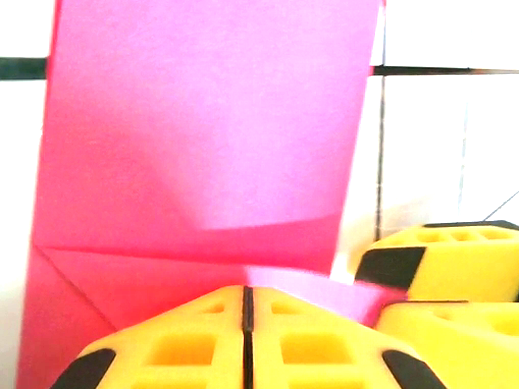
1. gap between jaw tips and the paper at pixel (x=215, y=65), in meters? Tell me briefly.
The fingertips are 0.06 m from the paper at pixel (x=215, y=65).
